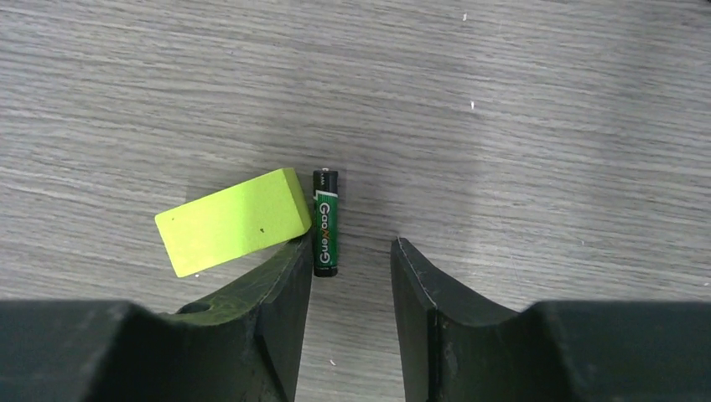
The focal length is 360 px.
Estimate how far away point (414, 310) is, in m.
0.08
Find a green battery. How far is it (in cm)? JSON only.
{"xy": [324, 176], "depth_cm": 13.8}
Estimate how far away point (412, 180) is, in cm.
14.6
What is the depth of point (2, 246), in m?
0.15
